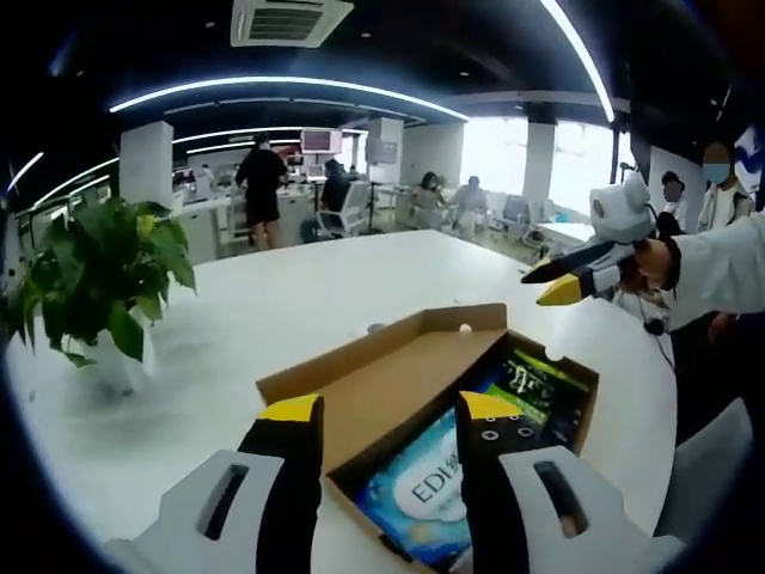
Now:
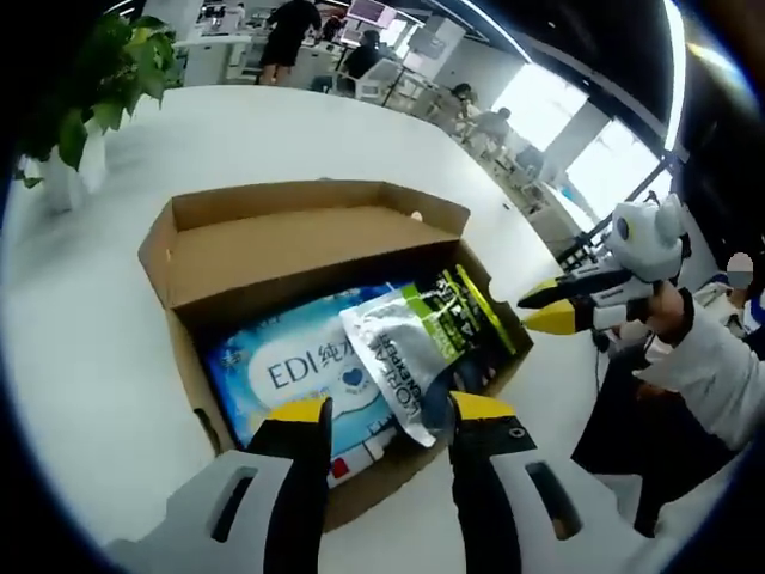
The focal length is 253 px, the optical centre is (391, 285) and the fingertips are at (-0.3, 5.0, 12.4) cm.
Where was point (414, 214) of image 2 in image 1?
[462, 327]
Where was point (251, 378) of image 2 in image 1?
[399, 503]
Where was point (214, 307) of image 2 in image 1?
[353, 463]
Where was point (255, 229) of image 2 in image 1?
[344, 391]
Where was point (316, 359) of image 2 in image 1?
[446, 469]
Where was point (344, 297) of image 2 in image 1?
[447, 416]
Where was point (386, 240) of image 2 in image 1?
[458, 362]
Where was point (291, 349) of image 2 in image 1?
[424, 471]
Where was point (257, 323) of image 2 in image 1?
[388, 463]
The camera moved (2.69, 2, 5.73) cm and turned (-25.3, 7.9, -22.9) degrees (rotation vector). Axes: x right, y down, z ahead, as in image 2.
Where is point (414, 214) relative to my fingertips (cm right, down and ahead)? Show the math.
In image 1: (462, 327)
Lens distortion: too large to triangulate
Estimated depth ~ 33.6 cm
Right of the camera ~ 3.1 cm
Down from the camera ~ -9.7 cm
From the fingertips = (right, down, depth) - fingertips = (3.1, -9.7, 33.6) - (-0.3, 5.0, 12.4) = (3.4, -14.7, 21.2) cm
Between the fingers? no
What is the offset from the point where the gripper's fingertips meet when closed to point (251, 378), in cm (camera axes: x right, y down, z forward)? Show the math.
In image 1: (399, 503)
Lens distortion: too large to triangulate
Estimated depth ~ 15.7 cm
Right of the camera ~ -10.3 cm
Down from the camera ~ 6.9 cm
From the fingertips = (right, down, depth) - fingertips = (-10.3, 6.9, 15.7) - (-0.3, 5.0, 12.4) = (-10.0, 1.9, 3.3) cm
Between the fingers? no
